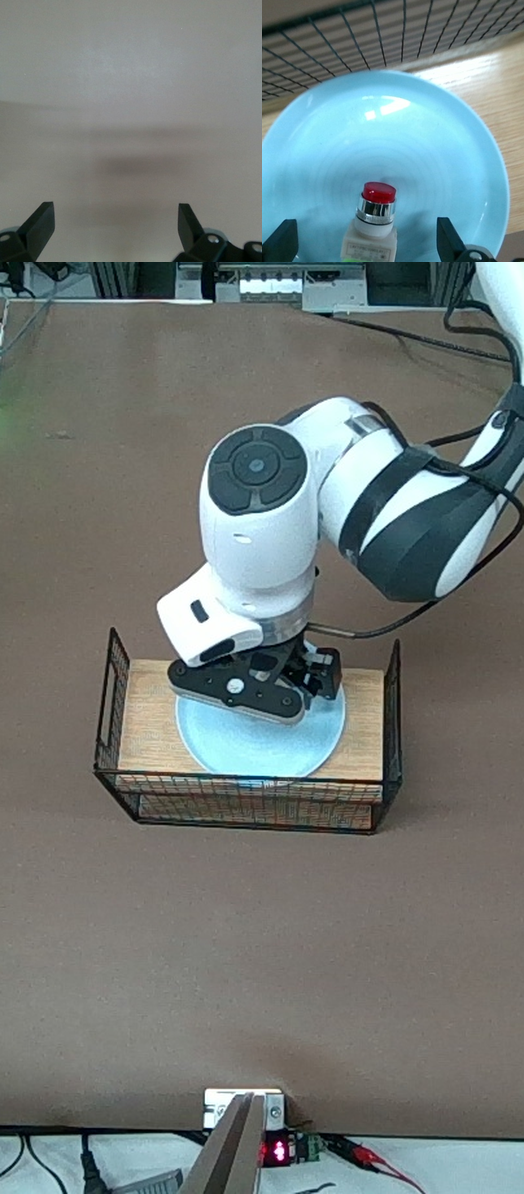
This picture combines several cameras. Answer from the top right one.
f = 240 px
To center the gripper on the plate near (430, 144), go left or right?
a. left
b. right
b
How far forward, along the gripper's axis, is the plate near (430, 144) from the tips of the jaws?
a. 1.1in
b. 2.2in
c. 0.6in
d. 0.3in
a
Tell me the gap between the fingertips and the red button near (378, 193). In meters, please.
0.022m
